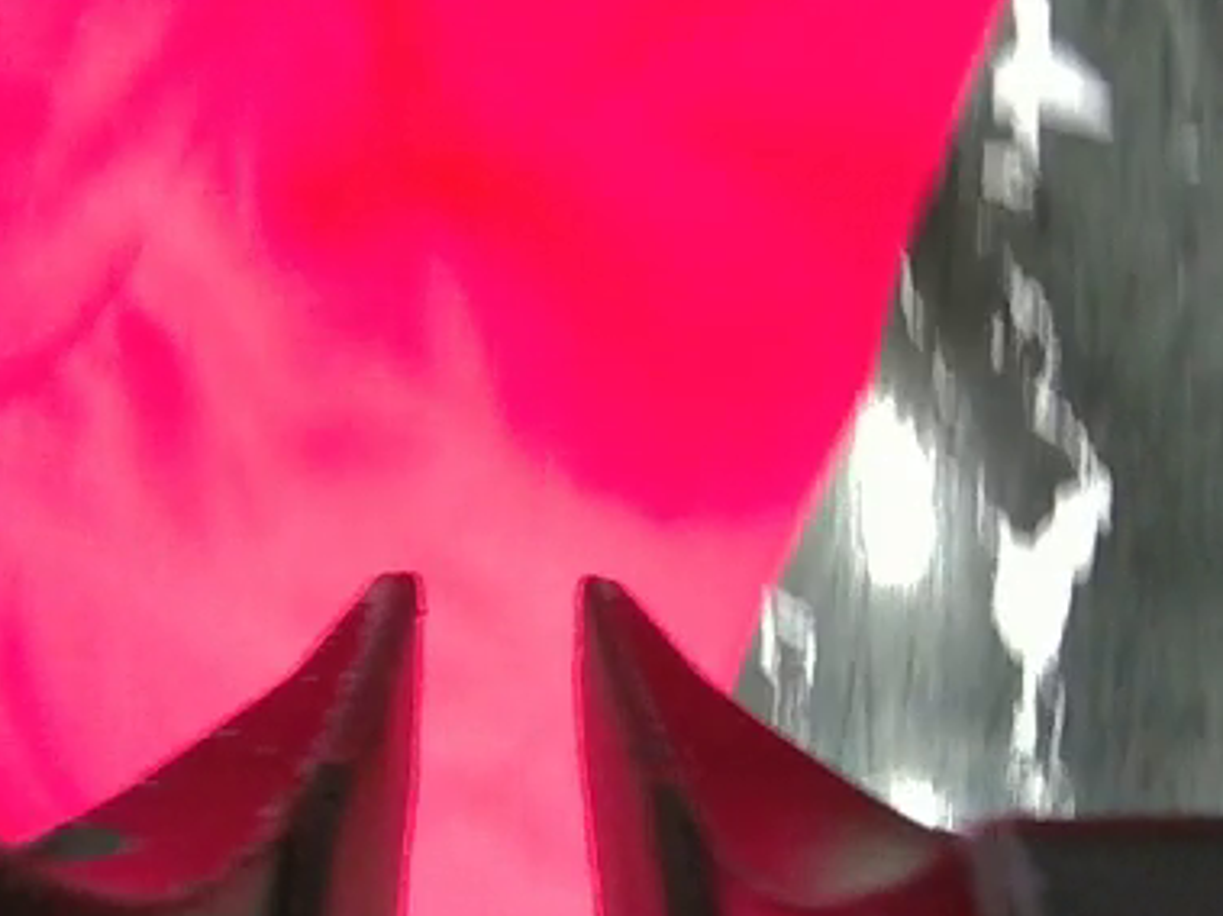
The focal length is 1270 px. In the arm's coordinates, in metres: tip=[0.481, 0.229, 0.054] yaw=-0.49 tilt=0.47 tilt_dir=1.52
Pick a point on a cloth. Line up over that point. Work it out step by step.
Cloth: at (124, 156)
Spot straight below the gripper: (544, 476)
Offset right in the picture ≈ -0.055 m
Offset up in the picture ≈ 0.044 m
Picture right, in the arm's axes = (cos(yaw), sin(yaw)) = (cos(-0.49), sin(-0.49)) = (0.882, -0.471)
Picture up, in the arm's axes = (-sin(yaw), cos(yaw)) = (0.471, 0.882)
Move = offset right * picture right + offset up * picture up = -0.055 * (0.882, -0.471) + 0.044 * (0.471, 0.882) = (-0.028, 0.065) m
Target = tip + move = (0.481, 0.229) + (-0.028, 0.065) = (0.453, 0.294) m
Length of the move = sqrt((-0.028)^2 + 0.065^2) = 0.071 m
Lined up before moving (within 0.02 m)? 0.071 >= 0.02, so no
